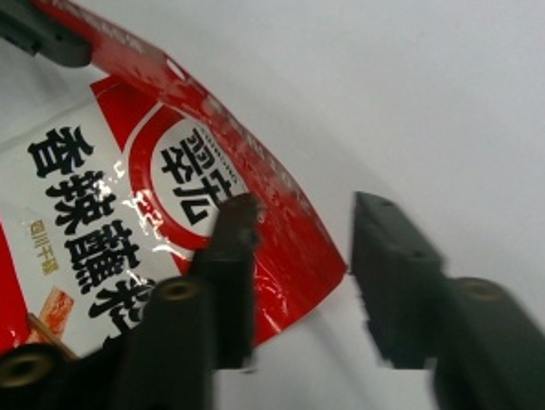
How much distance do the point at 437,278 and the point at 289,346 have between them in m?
0.093

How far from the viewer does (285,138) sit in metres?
0.184

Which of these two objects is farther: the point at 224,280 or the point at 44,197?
the point at 44,197

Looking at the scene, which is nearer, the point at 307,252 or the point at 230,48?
the point at 307,252

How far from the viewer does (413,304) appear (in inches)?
2.90

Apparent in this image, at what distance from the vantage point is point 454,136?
0.174 m

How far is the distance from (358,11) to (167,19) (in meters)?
0.103

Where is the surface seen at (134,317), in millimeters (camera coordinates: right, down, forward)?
(-53, 43, 154)

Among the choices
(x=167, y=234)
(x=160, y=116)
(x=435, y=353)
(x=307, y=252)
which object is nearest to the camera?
(x=435, y=353)

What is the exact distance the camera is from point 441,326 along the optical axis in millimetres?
67

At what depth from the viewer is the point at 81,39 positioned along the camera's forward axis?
15.9 centimetres

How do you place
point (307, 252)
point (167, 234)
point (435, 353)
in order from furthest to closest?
point (167, 234) > point (307, 252) > point (435, 353)

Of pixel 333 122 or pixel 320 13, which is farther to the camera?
pixel 320 13

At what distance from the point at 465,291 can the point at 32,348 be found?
0.071 meters

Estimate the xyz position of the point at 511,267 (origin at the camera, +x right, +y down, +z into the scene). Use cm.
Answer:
(9.2, 2.4, 15.3)

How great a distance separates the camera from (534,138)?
0.169 m

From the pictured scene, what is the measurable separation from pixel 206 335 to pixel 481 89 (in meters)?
0.175

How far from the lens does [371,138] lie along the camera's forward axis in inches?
7.04

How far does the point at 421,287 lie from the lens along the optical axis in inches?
2.87

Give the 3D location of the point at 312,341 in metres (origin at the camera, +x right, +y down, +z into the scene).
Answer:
(0.015, 0.052, 0.153)

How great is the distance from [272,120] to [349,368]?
0.368ft

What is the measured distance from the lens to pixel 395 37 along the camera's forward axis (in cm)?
19.6

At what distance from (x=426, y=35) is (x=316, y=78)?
0.058 meters
